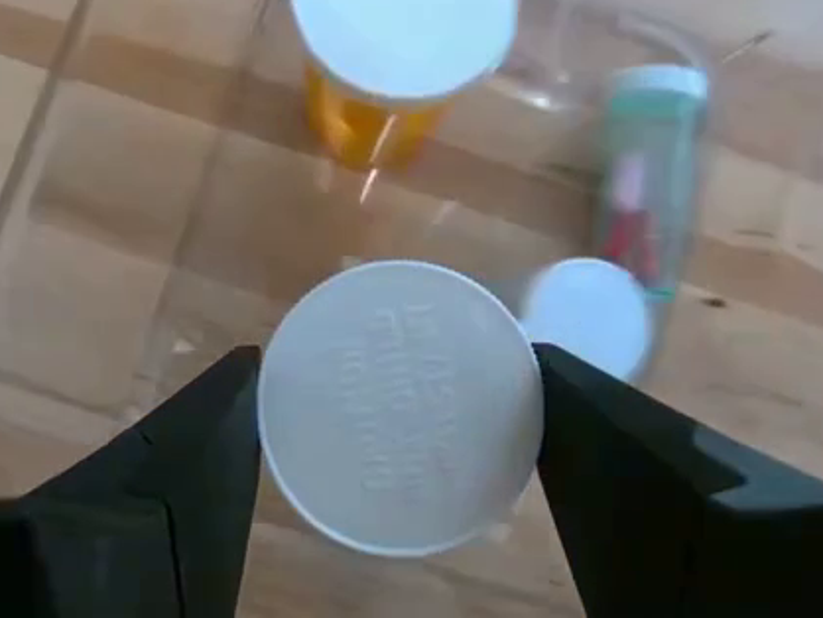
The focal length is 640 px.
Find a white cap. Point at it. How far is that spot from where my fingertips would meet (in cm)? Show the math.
Where the fingertips would meet: pixel (402, 371), depth: about 10.9 cm
White cap: pixel (400, 390), depth: about 9.9 cm
Ahead = object depth - fingertip depth = 9.9 - 10.9 = -1.0 cm
Right of the fingertips: about -0.1 cm
Down from the fingertips: about 0.1 cm
Straight-line distance = sqrt(ahead^2 + right^2 + down^2) = sqrt((-1.0)^2 + (-0.1)^2 + 0.1^2) = 1.0 cm
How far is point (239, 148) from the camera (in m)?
0.189
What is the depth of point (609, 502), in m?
0.077
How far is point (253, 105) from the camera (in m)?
0.190
